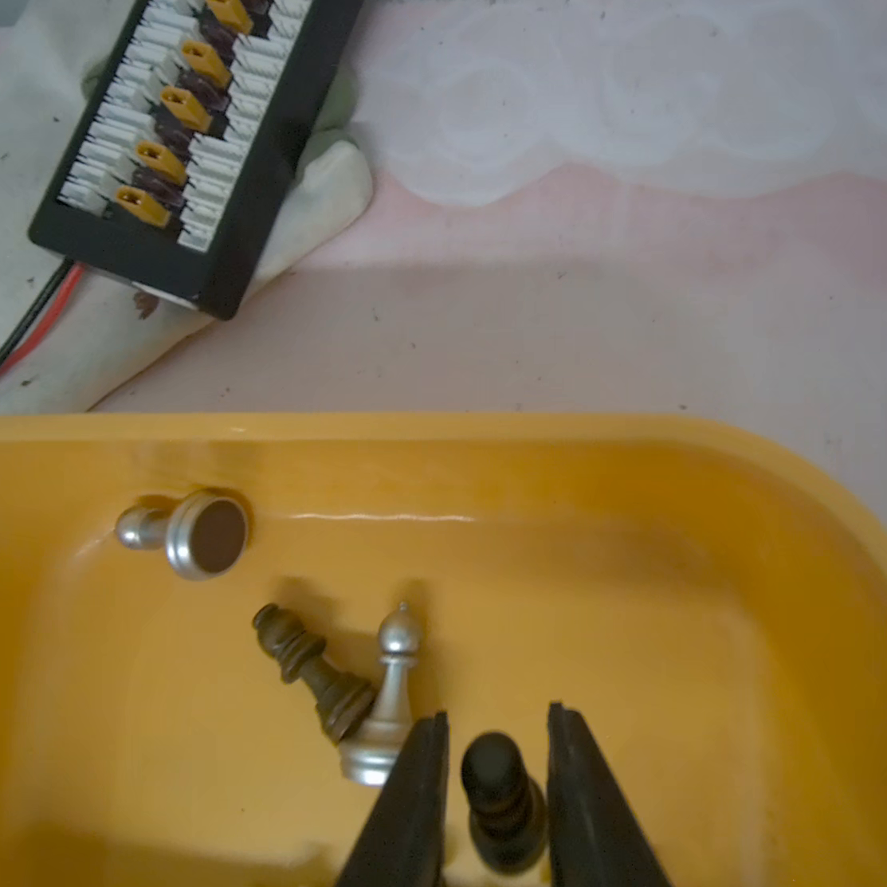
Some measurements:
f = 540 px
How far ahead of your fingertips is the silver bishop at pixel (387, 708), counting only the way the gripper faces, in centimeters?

3.6 cm

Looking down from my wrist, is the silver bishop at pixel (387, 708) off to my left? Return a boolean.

true

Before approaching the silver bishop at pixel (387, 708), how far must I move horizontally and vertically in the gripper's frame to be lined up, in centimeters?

left 2.8 cm; down 3.7 cm

